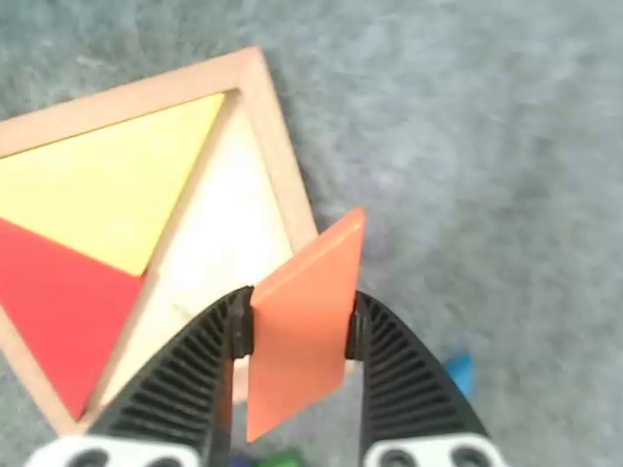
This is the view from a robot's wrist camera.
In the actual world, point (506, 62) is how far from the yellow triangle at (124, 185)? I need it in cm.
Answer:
14.1 centimetres.
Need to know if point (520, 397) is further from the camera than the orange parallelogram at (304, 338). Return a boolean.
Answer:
True
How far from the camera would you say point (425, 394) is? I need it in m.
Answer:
0.091 metres.
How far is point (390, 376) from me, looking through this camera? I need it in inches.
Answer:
3.8 inches.
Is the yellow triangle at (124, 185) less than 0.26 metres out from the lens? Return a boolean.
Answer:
True
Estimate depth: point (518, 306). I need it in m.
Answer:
0.203 metres.
